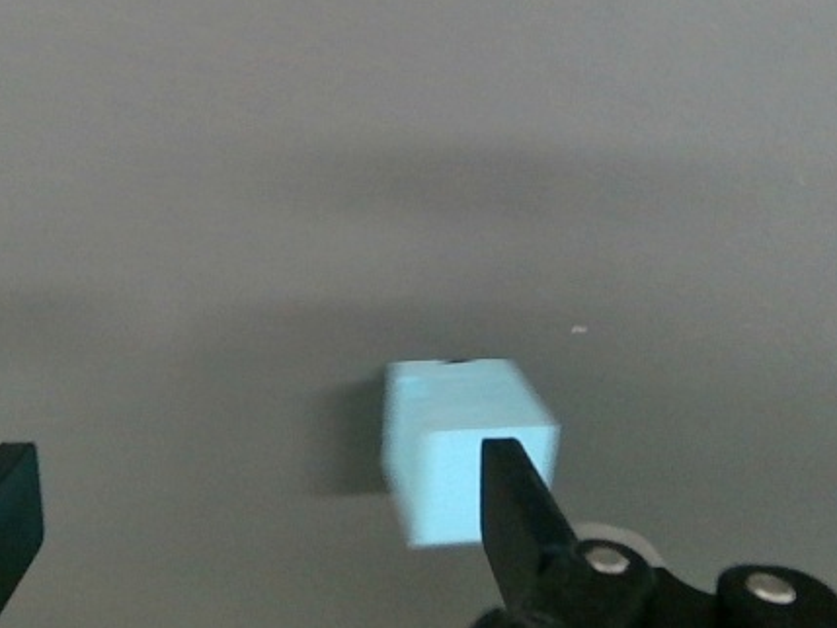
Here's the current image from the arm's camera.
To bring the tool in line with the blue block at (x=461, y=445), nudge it right.
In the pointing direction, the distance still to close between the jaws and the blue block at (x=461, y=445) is 0.142 m.
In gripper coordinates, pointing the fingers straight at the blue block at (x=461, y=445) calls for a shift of 0.072 m right and 0.050 m down.
